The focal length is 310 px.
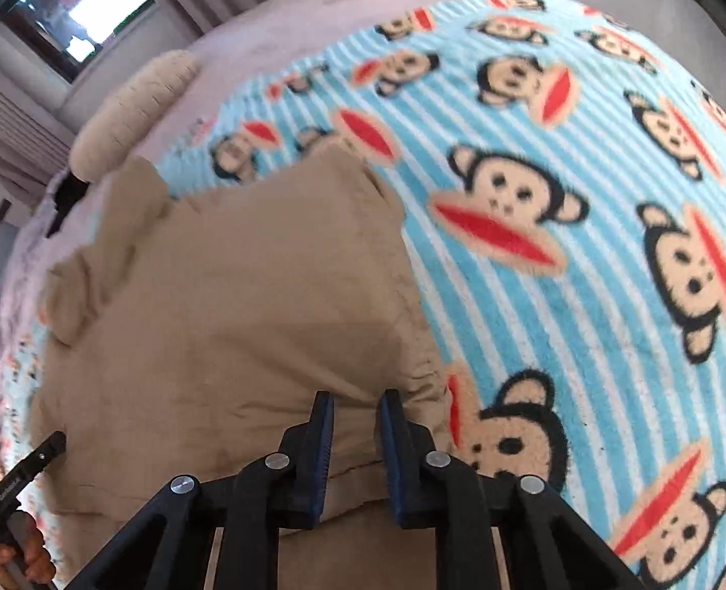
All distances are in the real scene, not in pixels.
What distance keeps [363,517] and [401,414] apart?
0.048 meters

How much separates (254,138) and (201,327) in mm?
197

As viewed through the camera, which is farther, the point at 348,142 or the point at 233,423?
the point at 348,142

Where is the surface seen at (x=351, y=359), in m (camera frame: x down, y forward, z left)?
(0.024, 0.114, 0.004)

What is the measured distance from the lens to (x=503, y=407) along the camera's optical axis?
0.391ft

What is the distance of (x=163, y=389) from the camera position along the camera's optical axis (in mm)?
127

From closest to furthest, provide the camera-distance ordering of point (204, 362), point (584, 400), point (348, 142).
point (584, 400) < point (204, 362) < point (348, 142)

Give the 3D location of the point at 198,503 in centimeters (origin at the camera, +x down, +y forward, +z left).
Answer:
(5.1, 5.8, 4.1)

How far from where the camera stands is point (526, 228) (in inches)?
5.44

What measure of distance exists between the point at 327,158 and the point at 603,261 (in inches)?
5.76

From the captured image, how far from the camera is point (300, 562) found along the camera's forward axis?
0.303 ft

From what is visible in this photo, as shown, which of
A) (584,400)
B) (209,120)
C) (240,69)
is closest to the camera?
(584,400)

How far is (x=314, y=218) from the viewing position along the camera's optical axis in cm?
13.6

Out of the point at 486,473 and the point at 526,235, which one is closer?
the point at 486,473

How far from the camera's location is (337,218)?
0.443 ft

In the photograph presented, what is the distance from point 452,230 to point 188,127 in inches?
15.47

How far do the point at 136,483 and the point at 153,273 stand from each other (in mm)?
126

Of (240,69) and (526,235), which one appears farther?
(240,69)

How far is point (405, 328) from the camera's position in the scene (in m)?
0.117

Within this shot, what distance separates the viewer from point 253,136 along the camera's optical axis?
0.813 ft

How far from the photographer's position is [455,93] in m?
0.182

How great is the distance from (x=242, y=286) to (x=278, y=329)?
1.11 inches

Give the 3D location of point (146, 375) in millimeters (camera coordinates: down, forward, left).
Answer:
(40, 132, 114)
